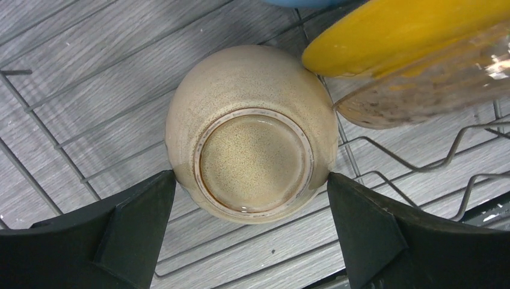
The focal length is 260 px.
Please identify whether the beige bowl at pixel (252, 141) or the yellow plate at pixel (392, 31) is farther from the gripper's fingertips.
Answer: The yellow plate
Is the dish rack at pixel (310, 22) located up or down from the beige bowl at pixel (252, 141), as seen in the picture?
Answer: Up
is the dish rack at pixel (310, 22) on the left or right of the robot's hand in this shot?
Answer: Right
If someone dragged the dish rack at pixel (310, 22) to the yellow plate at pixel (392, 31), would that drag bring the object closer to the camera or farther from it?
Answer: Closer
